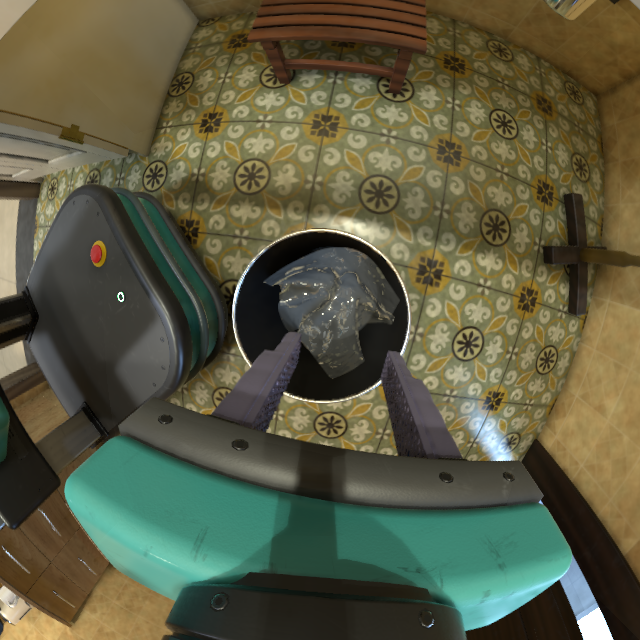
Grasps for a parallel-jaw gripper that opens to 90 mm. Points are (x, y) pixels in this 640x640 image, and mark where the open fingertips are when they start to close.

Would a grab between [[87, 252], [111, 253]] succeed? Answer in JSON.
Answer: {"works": true}

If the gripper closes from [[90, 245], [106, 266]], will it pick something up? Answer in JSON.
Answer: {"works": true}

